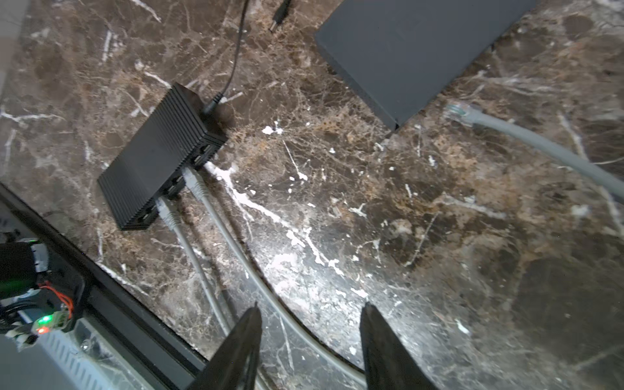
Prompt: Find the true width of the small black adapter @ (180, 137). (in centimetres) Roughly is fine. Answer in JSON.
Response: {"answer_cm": 7}

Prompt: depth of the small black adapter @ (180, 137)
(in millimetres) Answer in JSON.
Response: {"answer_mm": 210}

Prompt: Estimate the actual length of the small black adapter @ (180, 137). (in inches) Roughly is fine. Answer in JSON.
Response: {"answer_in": 6}

